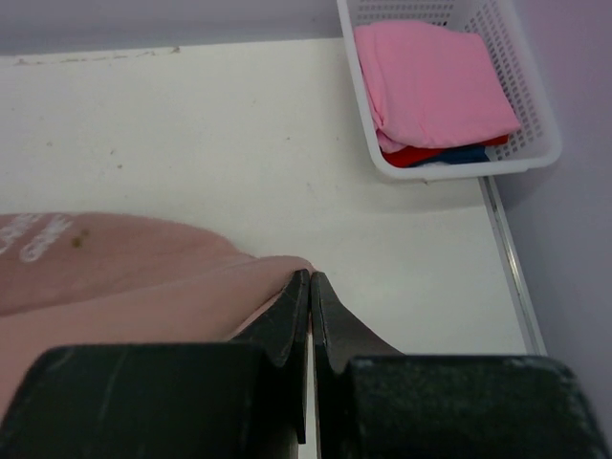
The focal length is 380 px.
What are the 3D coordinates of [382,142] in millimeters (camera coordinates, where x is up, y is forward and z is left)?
(126, 507, -93)

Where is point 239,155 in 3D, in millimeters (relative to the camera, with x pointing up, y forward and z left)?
(119, 559, 110)

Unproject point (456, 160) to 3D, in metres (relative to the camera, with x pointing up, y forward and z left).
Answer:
(0.112, 0.558, -0.213)

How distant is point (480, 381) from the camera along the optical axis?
0.105ft

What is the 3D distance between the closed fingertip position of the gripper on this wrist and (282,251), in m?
0.377

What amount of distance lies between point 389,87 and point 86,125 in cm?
44.8

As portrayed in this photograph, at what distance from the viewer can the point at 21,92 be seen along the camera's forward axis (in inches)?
22.00

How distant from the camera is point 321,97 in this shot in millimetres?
601

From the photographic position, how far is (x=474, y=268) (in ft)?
1.775

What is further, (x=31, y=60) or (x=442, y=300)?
(x=31, y=60)

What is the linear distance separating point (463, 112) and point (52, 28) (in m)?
0.631

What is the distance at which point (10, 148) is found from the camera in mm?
532

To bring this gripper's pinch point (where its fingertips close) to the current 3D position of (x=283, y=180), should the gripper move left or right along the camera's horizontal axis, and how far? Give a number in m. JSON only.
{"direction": "left", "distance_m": 0.043}

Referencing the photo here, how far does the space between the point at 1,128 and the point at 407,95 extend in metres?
0.590

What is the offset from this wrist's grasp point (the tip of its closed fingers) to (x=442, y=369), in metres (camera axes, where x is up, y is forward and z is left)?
(0.006, -0.117, -0.013)

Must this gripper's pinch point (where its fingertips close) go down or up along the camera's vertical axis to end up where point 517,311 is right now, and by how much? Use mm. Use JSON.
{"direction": "down", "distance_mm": 91}

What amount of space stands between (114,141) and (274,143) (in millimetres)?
236

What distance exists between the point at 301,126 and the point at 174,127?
192mm

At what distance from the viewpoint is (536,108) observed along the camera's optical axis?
0.515 metres

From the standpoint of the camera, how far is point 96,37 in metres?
0.593

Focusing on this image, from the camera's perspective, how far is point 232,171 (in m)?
0.551

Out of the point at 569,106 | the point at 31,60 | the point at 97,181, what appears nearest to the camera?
the point at 569,106

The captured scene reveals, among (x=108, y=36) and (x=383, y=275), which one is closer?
(x=383, y=275)

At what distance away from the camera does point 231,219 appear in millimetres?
531

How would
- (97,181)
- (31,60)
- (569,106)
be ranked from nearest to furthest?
1. (569,106)
2. (97,181)
3. (31,60)

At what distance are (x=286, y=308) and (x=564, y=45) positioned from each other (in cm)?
56.3
